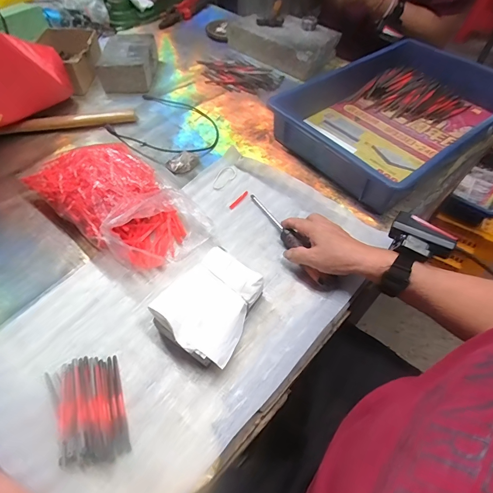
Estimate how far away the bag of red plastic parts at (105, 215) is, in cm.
51.4
